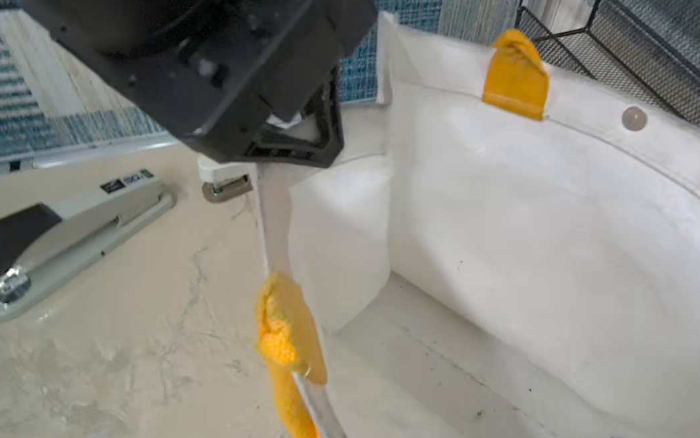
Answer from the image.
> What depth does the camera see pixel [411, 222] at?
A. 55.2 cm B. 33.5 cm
B
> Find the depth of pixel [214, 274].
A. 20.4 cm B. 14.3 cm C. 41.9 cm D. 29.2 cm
C
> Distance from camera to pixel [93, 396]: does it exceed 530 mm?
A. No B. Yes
A
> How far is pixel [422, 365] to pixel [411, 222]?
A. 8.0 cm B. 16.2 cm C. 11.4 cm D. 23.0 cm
C
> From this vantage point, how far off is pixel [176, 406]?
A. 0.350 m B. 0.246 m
A
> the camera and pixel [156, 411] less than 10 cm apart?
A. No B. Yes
A
